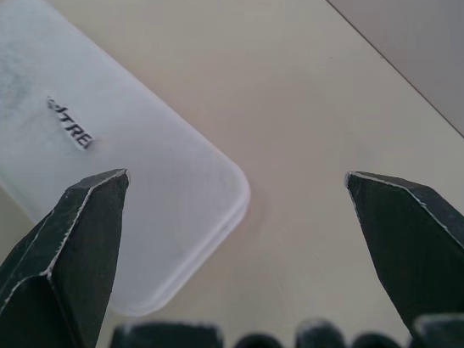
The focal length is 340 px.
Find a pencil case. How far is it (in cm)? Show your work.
Location: (73, 161)
Opposite edges: (21, 206), (143, 84)
Size in pixels = sqrt((143 - 21)^2 + (206 - 84)^2) = 173 px
Actual size: about 9.8 cm
Distance from the camera = focal length * actual size / size in pixels = 340 * 9.8 / 173 = 19.3 cm
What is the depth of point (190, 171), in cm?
18.7
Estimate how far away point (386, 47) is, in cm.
23.9
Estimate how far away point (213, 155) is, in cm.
19.1
